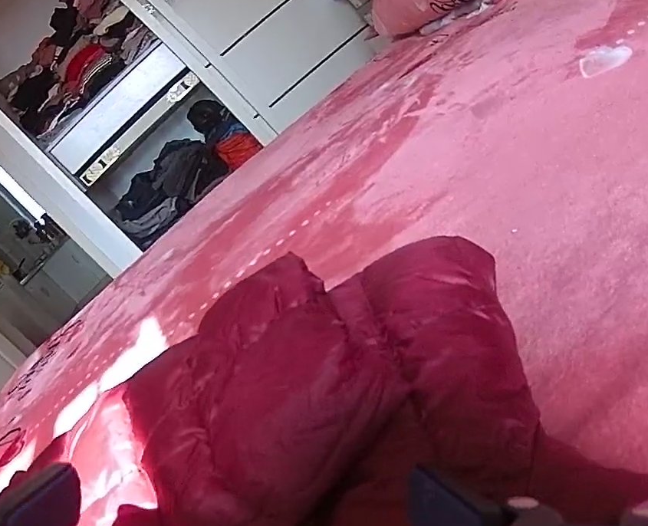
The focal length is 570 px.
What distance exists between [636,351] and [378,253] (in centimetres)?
22.2

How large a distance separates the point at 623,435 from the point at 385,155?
0.422m

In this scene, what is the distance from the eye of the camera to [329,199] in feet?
1.866

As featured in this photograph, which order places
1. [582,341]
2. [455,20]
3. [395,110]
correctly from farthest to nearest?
[455,20], [395,110], [582,341]

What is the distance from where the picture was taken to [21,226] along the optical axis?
5811mm

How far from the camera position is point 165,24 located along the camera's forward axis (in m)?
2.112

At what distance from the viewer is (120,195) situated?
2.487 m

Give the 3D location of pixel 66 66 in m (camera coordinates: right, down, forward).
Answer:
(-1.073, -0.884, 2.219)

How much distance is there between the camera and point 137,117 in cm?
224.7

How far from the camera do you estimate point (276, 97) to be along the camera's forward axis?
2.266m

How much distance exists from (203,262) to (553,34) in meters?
0.499

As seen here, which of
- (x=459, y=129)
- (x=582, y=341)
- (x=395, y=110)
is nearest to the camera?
(x=582, y=341)

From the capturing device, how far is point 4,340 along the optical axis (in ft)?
9.033

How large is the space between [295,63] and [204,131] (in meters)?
0.508

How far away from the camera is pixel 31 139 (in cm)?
211.8

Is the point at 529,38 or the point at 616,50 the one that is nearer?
the point at 616,50

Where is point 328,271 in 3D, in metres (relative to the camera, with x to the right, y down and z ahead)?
(0.003, 0.006, 0.430)

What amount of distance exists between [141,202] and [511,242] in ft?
7.425

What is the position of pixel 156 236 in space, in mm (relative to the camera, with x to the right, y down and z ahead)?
(-703, -120, 2366)

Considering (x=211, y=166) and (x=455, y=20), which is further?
(x=211, y=166)

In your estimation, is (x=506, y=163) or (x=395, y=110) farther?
(x=395, y=110)

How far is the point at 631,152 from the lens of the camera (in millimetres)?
291

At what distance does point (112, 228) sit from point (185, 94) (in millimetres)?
629
